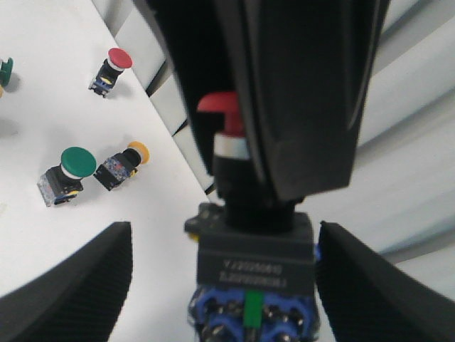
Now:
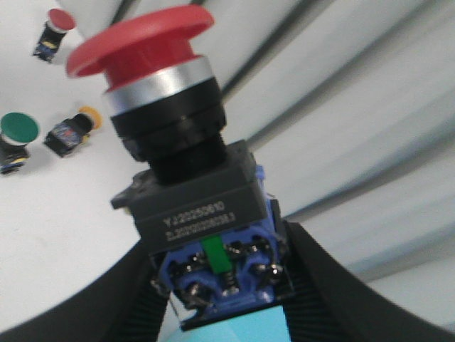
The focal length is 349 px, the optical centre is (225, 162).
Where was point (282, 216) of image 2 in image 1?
hidden
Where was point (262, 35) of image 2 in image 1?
hidden
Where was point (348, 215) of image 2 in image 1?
hidden
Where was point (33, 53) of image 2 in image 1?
[90, 87]
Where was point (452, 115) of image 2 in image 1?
out of view
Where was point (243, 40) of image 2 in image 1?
hidden
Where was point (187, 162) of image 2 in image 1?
moved
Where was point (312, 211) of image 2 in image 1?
hidden
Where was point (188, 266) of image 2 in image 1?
moved
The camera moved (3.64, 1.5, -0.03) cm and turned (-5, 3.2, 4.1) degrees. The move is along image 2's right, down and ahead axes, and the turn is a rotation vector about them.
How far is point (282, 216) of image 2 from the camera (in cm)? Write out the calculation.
In image 1: hidden, so can't triangulate
Estimated depth ~ 53.4 cm
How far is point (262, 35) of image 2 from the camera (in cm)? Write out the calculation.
In image 1: hidden, so can't triangulate
Estimated depth ~ 45.6 cm
